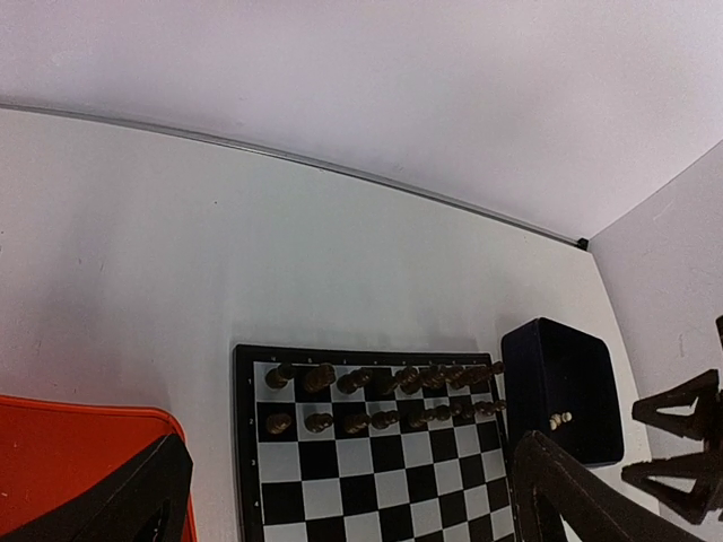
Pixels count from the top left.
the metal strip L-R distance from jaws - 19.5 cm to the left
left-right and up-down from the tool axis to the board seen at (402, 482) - 4.4 cm to the right, 20.7 cm down
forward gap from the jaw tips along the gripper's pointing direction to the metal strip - 37.4 cm
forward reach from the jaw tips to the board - 12.4 cm
